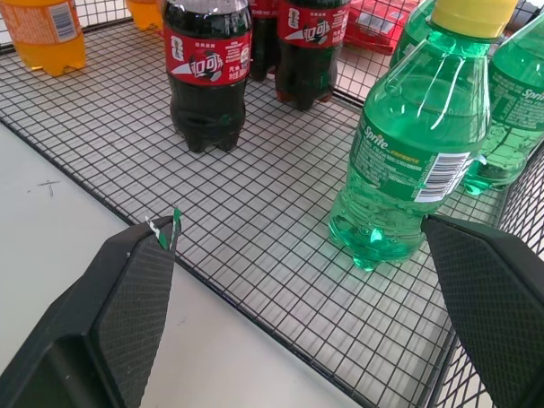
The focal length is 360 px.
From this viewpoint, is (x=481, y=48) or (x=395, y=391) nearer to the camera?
(x=481, y=48)

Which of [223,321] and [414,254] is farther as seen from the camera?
[414,254]

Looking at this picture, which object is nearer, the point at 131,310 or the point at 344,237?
the point at 131,310

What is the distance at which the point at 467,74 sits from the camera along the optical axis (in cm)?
15.7

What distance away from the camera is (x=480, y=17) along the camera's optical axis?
0.143 metres

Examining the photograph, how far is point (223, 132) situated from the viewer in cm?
29.1

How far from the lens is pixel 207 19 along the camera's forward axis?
22.7 cm

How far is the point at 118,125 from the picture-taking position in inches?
12.47

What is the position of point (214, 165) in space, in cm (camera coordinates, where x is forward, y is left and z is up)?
(29.5, 4.7, 3.2)

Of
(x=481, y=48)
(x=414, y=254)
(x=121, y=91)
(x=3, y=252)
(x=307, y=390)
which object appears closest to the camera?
(x=481, y=48)

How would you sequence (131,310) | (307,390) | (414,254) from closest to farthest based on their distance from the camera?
(131,310) < (307,390) < (414,254)

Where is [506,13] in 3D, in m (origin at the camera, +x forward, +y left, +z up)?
(0.144, -0.095, 0.078)

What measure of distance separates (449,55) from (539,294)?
0.127 m

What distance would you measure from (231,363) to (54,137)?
0.239 m

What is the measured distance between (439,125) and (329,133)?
18.7 cm

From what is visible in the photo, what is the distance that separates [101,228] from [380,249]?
18.3 centimetres

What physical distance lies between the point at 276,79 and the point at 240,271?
21.3cm

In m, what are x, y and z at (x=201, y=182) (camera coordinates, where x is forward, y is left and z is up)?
(0.279, 0.055, 0.017)

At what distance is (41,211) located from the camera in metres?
0.239

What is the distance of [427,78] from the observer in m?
0.161

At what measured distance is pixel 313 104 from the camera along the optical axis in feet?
1.247

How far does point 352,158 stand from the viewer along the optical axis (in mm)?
208

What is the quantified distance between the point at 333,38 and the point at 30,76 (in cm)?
30.2
